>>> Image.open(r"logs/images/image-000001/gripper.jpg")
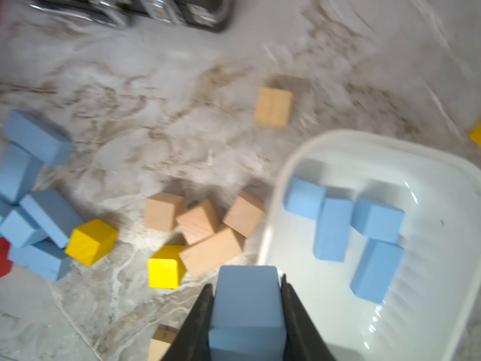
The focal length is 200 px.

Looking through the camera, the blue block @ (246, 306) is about 82mm away.
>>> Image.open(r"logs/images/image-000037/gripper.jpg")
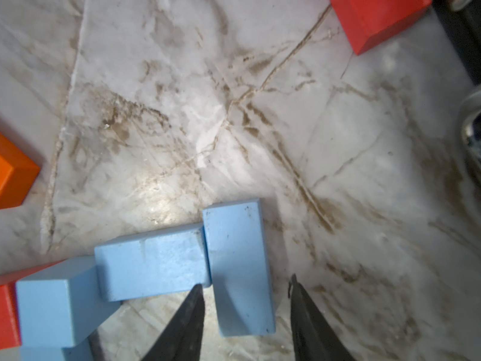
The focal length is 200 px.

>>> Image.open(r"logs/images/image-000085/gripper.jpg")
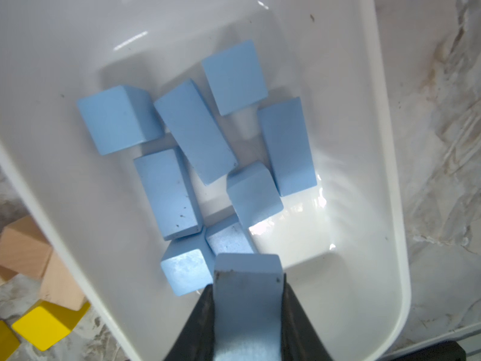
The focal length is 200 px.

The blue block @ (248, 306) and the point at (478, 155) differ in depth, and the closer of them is the blue block @ (248, 306).
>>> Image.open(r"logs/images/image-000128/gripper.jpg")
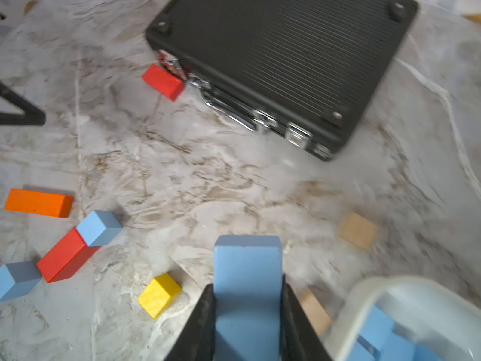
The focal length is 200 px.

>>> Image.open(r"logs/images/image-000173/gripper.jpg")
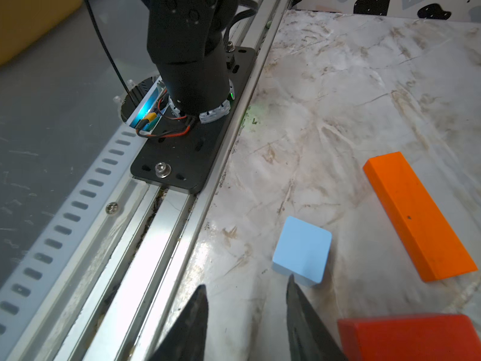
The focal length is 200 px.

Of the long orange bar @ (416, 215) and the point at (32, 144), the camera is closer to the long orange bar @ (416, 215).
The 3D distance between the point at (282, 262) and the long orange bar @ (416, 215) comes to 105mm.
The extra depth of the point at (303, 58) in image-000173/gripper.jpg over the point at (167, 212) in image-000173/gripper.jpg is 85mm.
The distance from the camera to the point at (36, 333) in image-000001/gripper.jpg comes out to 271mm.
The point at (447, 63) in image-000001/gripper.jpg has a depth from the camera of 184mm.
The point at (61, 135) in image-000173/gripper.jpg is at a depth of 228mm.
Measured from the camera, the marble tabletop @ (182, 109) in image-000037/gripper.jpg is 116mm away.
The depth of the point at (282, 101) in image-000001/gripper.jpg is 175mm.
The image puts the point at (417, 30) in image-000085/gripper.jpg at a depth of 137mm.
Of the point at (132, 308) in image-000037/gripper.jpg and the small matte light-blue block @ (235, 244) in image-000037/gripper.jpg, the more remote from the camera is the point at (132, 308) in image-000037/gripper.jpg.
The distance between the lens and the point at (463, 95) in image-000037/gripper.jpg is 93mm.
